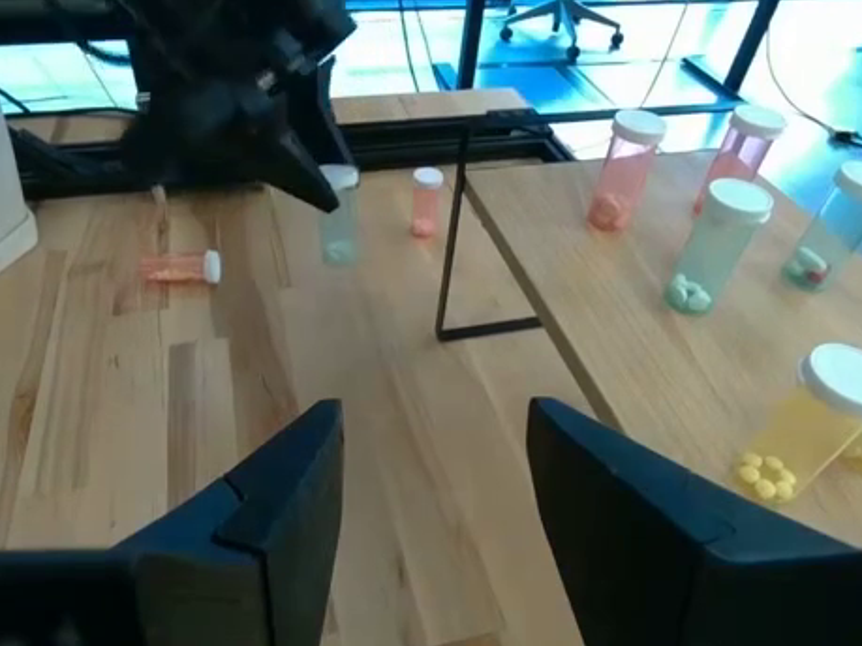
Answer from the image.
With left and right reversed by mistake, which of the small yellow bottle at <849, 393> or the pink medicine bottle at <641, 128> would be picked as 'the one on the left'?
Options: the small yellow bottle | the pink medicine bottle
the small yellow bottle
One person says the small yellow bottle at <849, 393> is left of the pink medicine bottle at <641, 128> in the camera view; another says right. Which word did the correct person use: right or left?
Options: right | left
right
